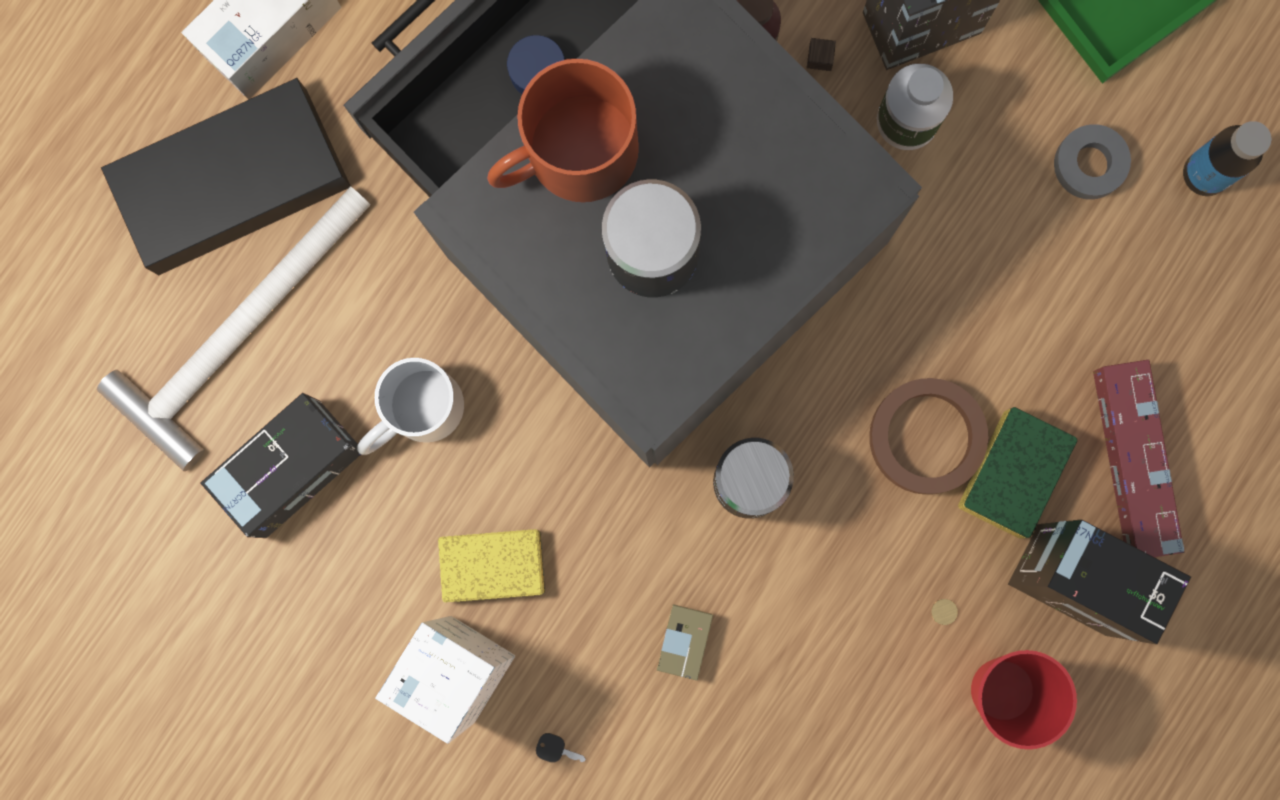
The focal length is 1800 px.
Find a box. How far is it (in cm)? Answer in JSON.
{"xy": [685, 642], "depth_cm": 160.4}
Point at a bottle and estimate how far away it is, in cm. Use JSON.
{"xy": [914, 106], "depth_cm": 156.6}
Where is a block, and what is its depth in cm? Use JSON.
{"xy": [821, 54], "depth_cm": 165.4}
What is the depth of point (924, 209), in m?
1.663
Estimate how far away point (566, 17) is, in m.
1.565
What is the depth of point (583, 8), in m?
1.566
